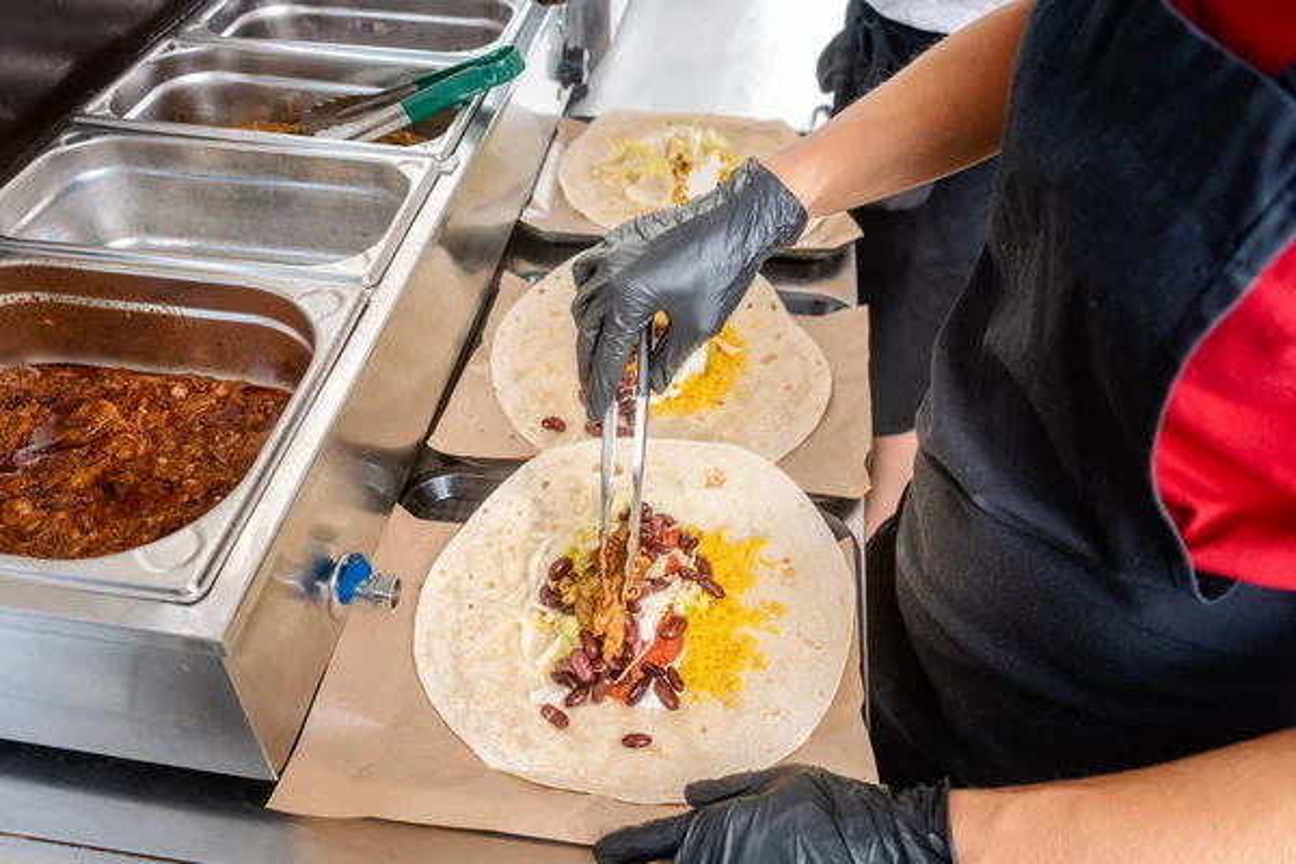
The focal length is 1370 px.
- Which object, the parchment paper at (435, 765) or the serving tongs in food pan at (411, 98), has more distance to the camera?
- the serving tongs in food pan
- Exceeds 5in in width: the black latex glove at (677, 277)? (Y/N)
- N
- how wide would u say the flour tortilla at (683, 735) is
(in inches) No need to be exact.
- ~11in
- Let me check the distance from the black latex glove at (677, 277) to the metal tongs at (633, 465). (in inches) No need to be exact.
- ~5in
- What's farther from the viewpoint: the black latex glove at (677, 277) or the metal food pan at (255, 93)?
- the metal food pan
